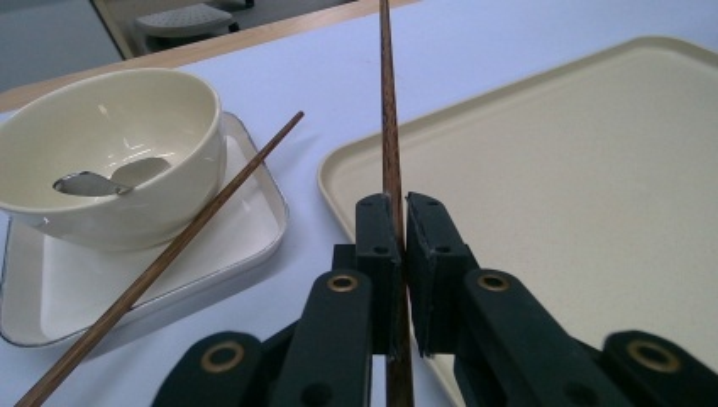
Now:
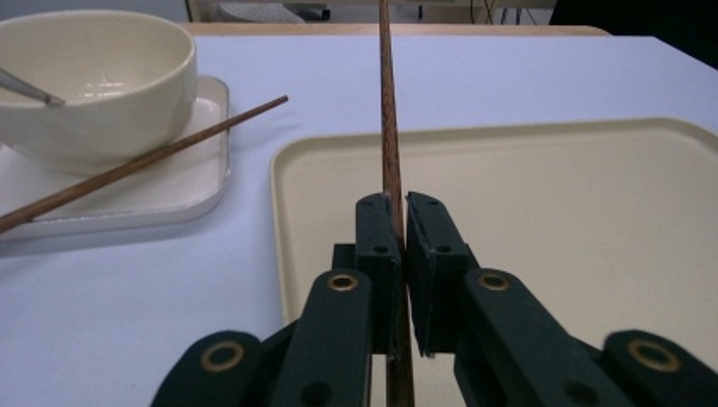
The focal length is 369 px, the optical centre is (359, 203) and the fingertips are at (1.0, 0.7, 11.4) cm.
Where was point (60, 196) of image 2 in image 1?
[147, 277]
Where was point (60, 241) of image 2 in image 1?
[157, 317]
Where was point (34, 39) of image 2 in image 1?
[46, 125]
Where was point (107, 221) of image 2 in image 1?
[198, 286]
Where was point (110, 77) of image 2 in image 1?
[131, 141]
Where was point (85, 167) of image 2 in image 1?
[152, 239]
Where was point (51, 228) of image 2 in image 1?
[148, 308]
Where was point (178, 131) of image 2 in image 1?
[221, 178]
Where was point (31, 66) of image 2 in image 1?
[48, 151]
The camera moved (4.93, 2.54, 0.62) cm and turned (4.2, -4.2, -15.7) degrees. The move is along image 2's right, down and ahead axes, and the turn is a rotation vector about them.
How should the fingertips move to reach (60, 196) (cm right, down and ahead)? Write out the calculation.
In image 1: (147, 277)
Lens distortion: small
Corrected for the turn = (147, 277) rotated by (-4.2, 4.2, 15.7) degrees = (164, 246)
Parallax in x = 164 − 60 = 104 px
Pixels from centre = 164 − 359 = -195 px
Depth = (focal length × move right − pixels from centre × move ahead) / parallax = (369 × 4.93 − (-195) × 0.62) / 104 = (1819.17 − (-120.9)) / 104 = 1940.07 / 104 = 18.7 cm
Right of the camera ≈ -15.4 cm
Down from the camera ≈ -0.4 cm
From the fingertips = (right, down, depth) − fingertips = (-15.4, -0.4, 18.7) − (1.0, 0.7, 11.4) = (-16.4, -1.1, 7.3) cm
Is that point where the fingertips would close? no
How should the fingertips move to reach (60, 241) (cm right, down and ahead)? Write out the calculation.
In image 1: (157, 317)
Lens distortion: small
Corrected for the turn = (157, 317) rotated by (-4.2, 4.2, 15.7) degrees = (161, 287)
Parallax in x = 161 − 60 = 101 px
Pixels from centre = 161 − 359 = -198 px
Depth = (focal length × move right − pixels from centre × move ahead) / parallax = (369 × 4.93 − (-198) × 0.62) / 101 = (1819.17 − (-122.76)) / 101 = 1941.93 / 101 = 19.2 cm
Right of the camera ≈ -15.8 cm
Down from the camera ≈ 2.0 cm
From the fingertips = (right, down, depth) − fingertips = (-15.8, 2.0, 19.2) − (1.0, 0.7, 11.4) = (-16.8, 1.3, 7.8) cm
Is that point where the fingertips would close? no
